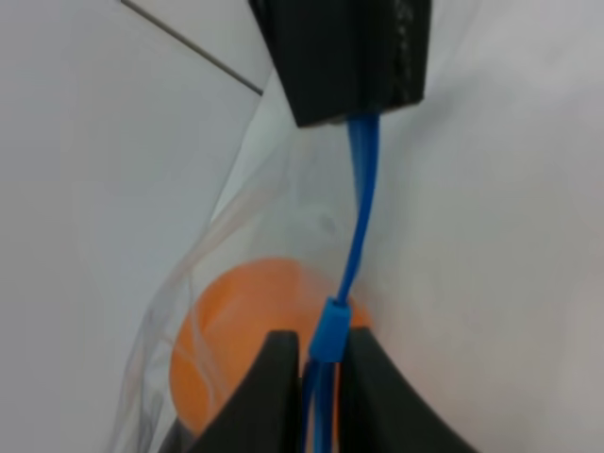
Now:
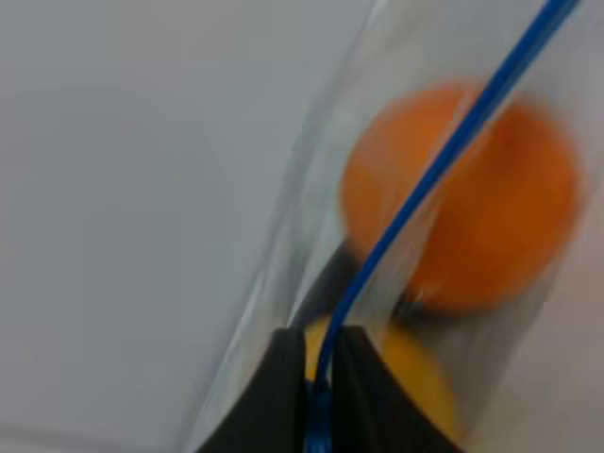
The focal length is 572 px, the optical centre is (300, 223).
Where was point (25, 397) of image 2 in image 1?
out of view
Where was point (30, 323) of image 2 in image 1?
out of view
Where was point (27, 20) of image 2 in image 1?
out of view
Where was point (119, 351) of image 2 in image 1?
out of view
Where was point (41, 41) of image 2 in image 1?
out of view
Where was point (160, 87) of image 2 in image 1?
[32, 243]
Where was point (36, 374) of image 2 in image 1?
out of view
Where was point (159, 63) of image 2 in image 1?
[31, 221]
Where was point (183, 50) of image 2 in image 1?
[56, 208]
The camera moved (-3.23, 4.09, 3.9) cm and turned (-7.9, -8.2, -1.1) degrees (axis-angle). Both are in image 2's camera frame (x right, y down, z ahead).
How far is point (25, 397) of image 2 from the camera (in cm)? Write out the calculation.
In image 1: out of view, so can't triangulate
Depth ≈ 34.3 cm
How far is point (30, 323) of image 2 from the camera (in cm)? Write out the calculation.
In image 1: out of view, so can't triangulate
Depth ≈ 34.4 cm
